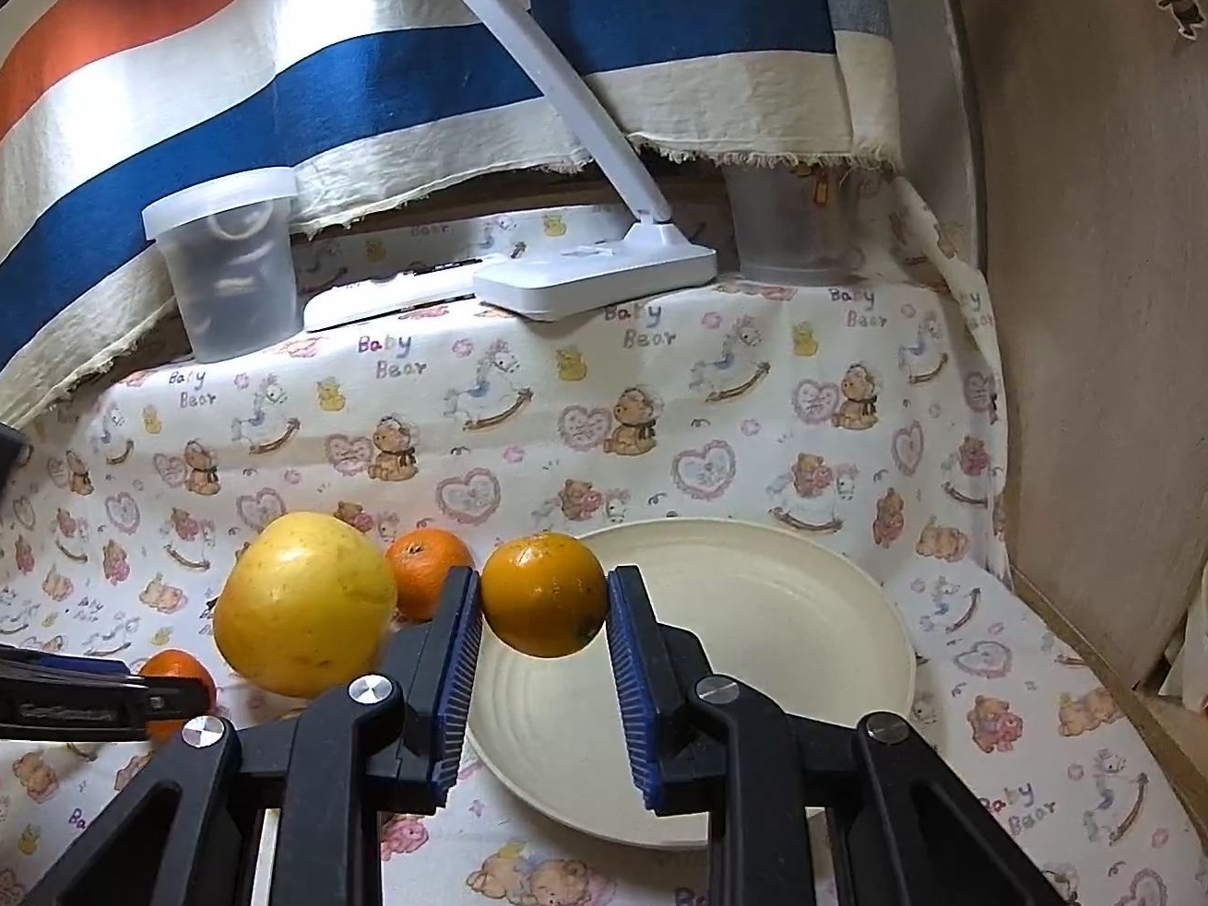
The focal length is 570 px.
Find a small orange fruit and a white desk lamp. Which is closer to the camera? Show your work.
Small orange fruit: pixel (544, 595), depth ≈ 10.7 cm
White desk lamp: pixel (599, 266), depth ≈ 28.2 cm
Compare the depths: 10.7 < 28.2
Closer: small orange fruit
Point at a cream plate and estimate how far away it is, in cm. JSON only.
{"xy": [784, 626], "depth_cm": 23.6}
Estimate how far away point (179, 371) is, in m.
0.30
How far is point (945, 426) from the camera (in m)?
0.29
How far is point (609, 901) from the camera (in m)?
0.14
